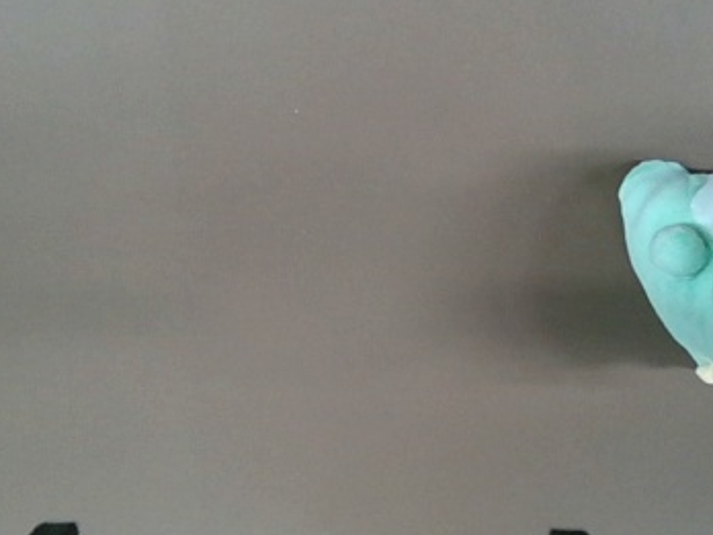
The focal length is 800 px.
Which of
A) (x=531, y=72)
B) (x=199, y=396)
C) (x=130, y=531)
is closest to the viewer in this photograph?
(x=531, y=72)

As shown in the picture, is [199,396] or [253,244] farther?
[199,396]

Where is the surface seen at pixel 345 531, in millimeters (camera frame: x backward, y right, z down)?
(-529, -7, 176)

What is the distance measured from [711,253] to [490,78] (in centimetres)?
14.9

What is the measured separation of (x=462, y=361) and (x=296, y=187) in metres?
0.146

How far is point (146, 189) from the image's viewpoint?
0.454 m

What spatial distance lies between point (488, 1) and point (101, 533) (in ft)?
1.373

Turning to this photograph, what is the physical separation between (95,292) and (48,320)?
3.7cm

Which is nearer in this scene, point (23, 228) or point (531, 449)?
point (23, 228)

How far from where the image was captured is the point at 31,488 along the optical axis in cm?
52.7

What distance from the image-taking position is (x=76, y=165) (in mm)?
451

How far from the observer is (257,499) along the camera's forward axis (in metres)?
0.522

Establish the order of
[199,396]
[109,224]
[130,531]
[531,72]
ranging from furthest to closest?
[130,531], [199,396], [109,224], [531,72]

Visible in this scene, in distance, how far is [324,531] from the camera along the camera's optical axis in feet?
1.736

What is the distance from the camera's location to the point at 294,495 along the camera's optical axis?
52.1 centimetres

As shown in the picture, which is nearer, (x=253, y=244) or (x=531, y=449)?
(x=253, y=244)

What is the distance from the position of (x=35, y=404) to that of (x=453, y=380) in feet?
0.866

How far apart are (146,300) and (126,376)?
0.054m

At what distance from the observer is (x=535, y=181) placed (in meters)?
0.443

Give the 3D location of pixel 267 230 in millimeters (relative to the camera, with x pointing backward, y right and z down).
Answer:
(-459, -51, -21)

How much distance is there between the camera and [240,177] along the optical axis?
44.9cm

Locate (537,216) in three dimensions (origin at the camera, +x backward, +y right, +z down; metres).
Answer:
(-0.449, 0.103, -0.029)

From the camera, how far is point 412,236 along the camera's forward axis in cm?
45.7
